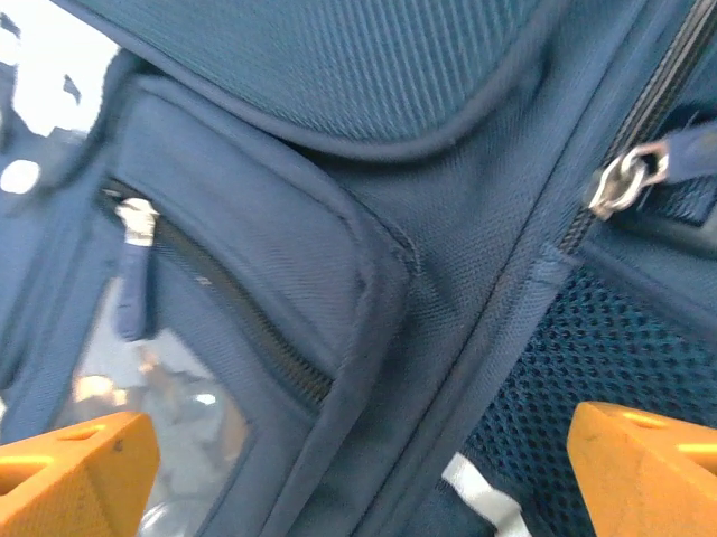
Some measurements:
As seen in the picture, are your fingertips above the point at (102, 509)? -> yes
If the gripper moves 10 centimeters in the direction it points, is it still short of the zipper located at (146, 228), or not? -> no
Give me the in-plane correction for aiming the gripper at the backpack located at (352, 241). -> left: 0.3 centimeters, up: 3.0 centimeters
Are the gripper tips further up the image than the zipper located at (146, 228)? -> no
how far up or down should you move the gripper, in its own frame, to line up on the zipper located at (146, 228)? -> up: 2.0 centimeters
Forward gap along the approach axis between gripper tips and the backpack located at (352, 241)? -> approximately 3.3 centimeters
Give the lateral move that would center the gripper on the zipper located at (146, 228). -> left: 7.2 centimeters
